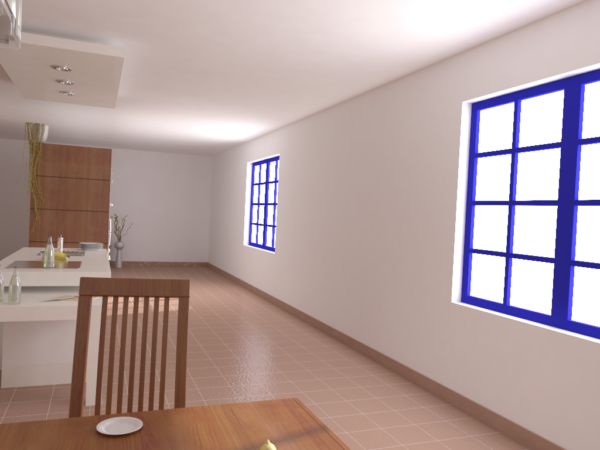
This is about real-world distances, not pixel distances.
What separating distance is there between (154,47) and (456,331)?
3056 millimetres

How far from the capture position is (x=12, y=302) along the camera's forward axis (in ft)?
10.5

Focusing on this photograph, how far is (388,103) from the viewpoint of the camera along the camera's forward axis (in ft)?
15.2

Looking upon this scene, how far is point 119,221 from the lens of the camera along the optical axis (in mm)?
11113

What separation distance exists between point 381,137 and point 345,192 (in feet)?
2.78

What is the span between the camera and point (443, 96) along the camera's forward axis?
390 cm

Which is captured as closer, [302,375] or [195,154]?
[302,375]

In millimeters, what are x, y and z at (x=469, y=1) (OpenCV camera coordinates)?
(927, -1226, 2850)

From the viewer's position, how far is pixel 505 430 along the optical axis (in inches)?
125

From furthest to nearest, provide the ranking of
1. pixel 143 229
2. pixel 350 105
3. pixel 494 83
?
pixel 143 229 → pixel 350 105 → pixel 494 83

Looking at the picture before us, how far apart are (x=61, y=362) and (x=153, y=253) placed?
786 centimetres

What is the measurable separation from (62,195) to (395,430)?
5.04 metres

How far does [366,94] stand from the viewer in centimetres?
504

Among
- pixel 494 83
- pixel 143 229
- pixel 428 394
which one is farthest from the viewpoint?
pixel 143 229

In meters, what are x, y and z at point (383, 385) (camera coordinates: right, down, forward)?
(0.64, 1.24, 4.00)

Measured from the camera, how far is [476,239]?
3781 mm

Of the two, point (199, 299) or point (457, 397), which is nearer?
point (457, 397)

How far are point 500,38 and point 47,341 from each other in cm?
369

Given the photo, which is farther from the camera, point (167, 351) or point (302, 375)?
point (167, 351)

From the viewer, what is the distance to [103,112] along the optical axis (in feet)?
22.4

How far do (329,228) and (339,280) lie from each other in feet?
2.03

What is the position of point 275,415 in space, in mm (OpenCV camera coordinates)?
(-67, 515, 1404)

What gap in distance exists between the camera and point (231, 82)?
489 cm
